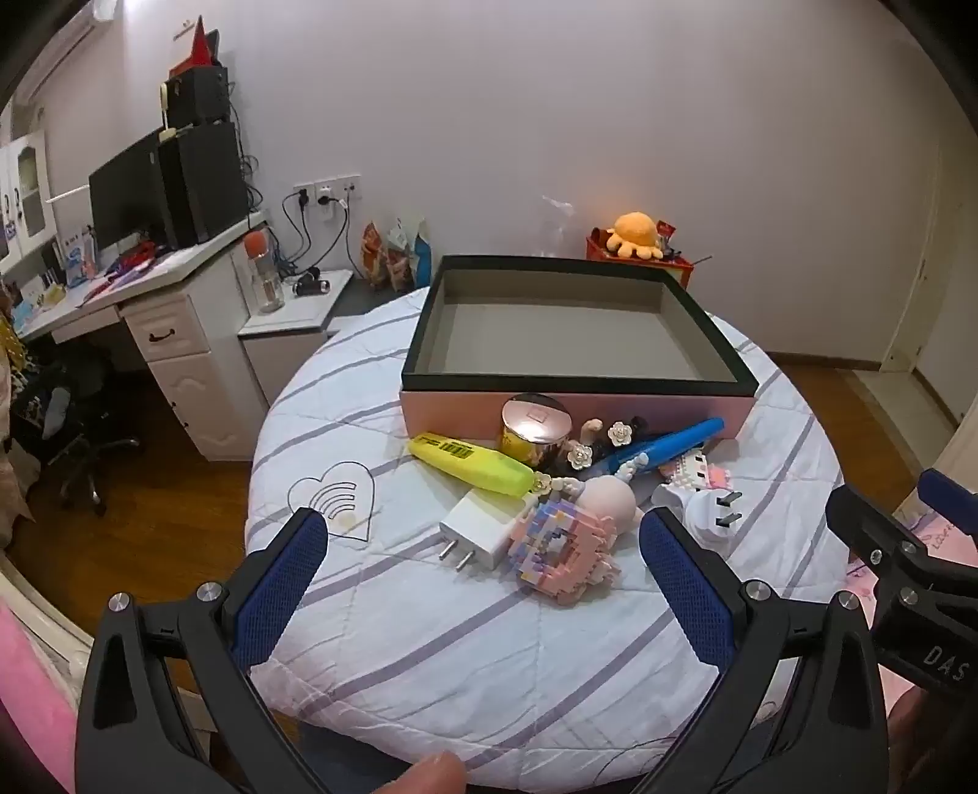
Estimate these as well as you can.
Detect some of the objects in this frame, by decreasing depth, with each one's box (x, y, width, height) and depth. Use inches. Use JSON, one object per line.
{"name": "orange octopus plush toy", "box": [606, 212, 57, 48], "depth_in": 40.6}
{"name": "clear plastic bottle", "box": [244, 231, 41, 82], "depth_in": 39.2}
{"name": "pink open box", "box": [401, 256, 357, 184], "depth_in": 15.1}
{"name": "blue marker pen", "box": [579, 418, 145, 61], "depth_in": 9.2}
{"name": "round metallic jar", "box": [499, 393, 74, 76], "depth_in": 9.0}
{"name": "yellow highlighter", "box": [408, 433, 142, 65], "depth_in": 8.8}
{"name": "white power adapter", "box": [439, 488, 98, 83], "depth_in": 8.3}
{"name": "white power adapter", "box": [652, 484, 91, 75], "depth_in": 6.9}

